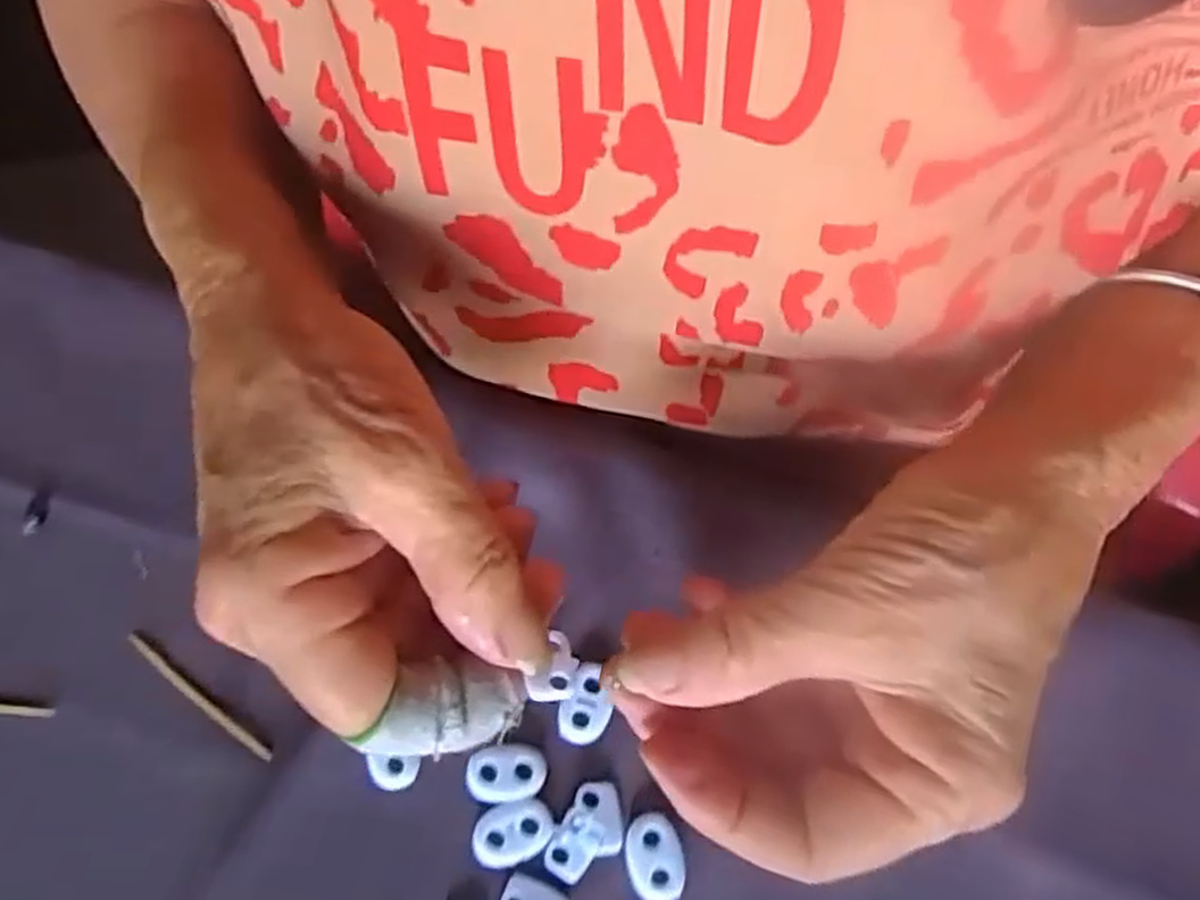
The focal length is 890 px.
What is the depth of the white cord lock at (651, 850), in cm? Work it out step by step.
Endpoints: (648, 812), (661, 899)
True size ≈ 2.5 cm
Size in the image = sqrt((661 - 648)^2 + (899 - 812)^2) = 88 px
Distance = focal length * true size / size in the image = 890 * 2.5 / 88 = 25.3 cm
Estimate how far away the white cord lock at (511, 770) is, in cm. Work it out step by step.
Endpoints: (465, 774), (547, 774)
True size ≈ 2.4 cm
Size in the image = 547 - 465 = 82 px
Distance = focal length * true size / size in the image = 890 * 2.4 / 82 = 26.0 cm
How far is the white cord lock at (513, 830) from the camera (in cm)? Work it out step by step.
Endpoints: (472, 834), (553, 834)
True size ≈ 2.3 cm
Size in the image = 553 - 472 = 81 px
Distance = focal length * true size / size in the image = 890 * 2.3 / 81 = 25.3 cm
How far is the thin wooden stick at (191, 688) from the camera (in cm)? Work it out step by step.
Endpoints: (131, 632), (270, 761)
True size ≈ 5.7 cm
Size in the image = sqrt((270 - 131)^2 + (761 - 632)^2) = 190 px
Distance = focal length * true size / size in the image = 890 * 5.7 / 190 = 26.7 cm
